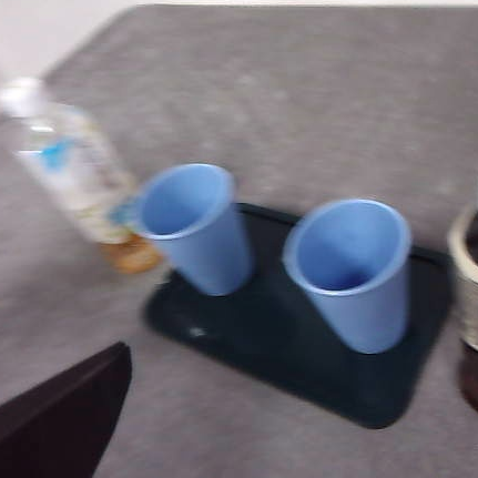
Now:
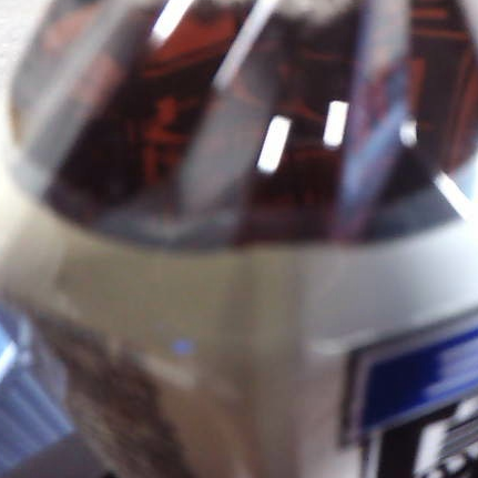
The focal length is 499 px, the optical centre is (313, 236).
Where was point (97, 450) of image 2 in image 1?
on the gripper
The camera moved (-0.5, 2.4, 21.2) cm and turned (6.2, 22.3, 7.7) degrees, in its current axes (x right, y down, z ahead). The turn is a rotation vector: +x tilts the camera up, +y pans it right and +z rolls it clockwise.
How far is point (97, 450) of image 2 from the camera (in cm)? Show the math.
Same point in image 1: it moves with the camera, so can't triangulate
Estimated depth ≈ 7.6 cm
